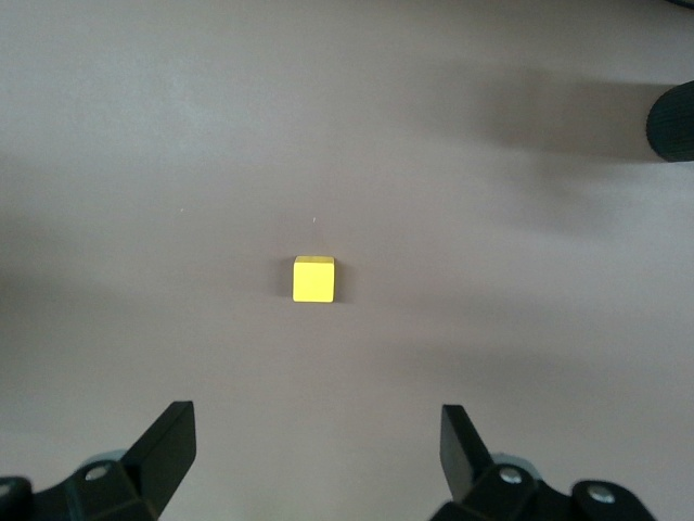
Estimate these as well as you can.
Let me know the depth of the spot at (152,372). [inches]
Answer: Roughly 23 inches
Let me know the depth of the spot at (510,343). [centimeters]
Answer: Roughly 58 centimeters
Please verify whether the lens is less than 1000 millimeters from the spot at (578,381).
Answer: Yes
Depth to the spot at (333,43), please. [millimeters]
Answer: Roughly 512 millimeters
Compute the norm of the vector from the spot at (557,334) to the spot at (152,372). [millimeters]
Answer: Roughly 572 millimeters
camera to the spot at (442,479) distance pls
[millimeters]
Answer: Roughly 623 millimeters
